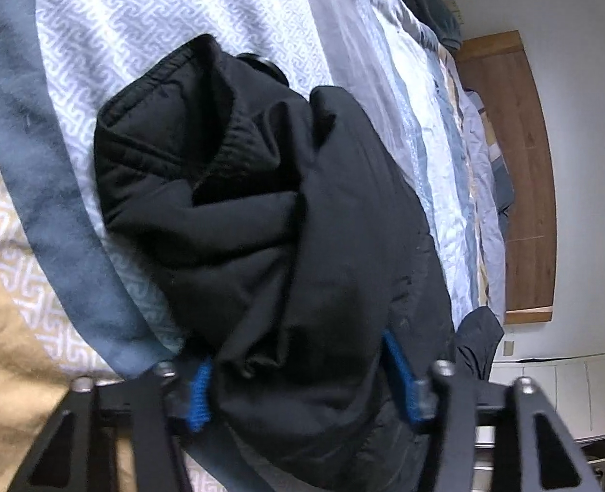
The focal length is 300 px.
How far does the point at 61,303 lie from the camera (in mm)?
62

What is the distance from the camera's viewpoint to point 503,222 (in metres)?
1.402

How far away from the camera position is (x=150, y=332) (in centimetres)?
8.8

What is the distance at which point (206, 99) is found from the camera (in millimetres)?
88

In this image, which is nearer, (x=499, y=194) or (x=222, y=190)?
(x=222, y=190)

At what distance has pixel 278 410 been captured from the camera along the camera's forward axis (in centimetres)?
8.4

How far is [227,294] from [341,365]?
4.2 centimetres

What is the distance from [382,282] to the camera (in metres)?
0.094

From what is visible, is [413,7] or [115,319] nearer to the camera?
[115,319]

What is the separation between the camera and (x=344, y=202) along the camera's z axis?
0.086 m

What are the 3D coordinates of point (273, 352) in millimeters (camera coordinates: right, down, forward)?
(-8, 32, 84)

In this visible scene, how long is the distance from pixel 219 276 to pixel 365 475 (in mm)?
124

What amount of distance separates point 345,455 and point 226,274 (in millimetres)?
89

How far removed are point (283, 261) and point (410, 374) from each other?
5.2 cm

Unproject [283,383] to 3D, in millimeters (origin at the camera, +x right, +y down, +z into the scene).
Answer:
(-6, 44, 88)

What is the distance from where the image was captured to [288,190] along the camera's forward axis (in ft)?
0.287

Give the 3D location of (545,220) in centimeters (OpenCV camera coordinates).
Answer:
(141.7, -12.7, 129.8)

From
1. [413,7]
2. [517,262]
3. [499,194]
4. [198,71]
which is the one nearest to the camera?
[198,71]

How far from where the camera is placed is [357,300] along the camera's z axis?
8.4cm

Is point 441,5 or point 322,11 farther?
point 441,5

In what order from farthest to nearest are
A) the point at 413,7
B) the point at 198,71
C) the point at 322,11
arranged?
the point at 413,7
the point at 322,11
the point at 198,71

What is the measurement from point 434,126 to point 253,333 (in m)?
0.545

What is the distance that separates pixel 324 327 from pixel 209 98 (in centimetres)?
8.2
